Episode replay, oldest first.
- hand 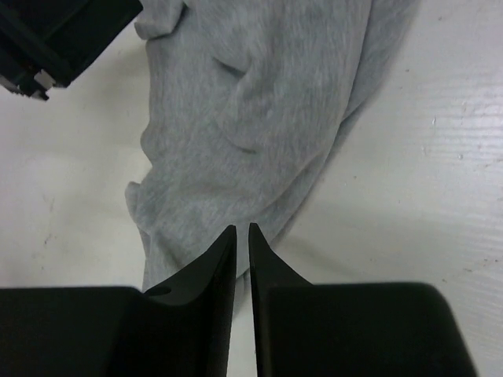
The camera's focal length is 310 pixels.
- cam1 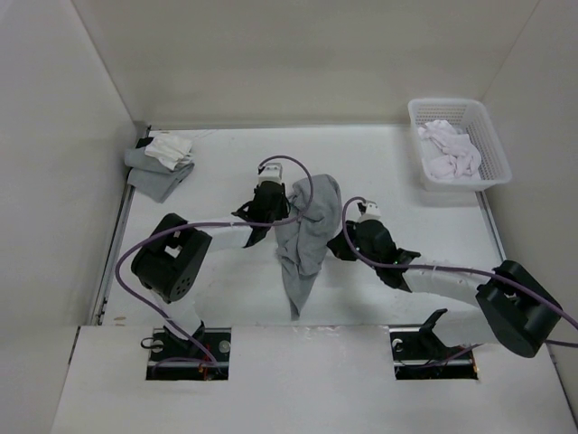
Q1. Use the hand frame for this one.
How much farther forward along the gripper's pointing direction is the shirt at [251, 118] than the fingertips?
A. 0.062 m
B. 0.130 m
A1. A.

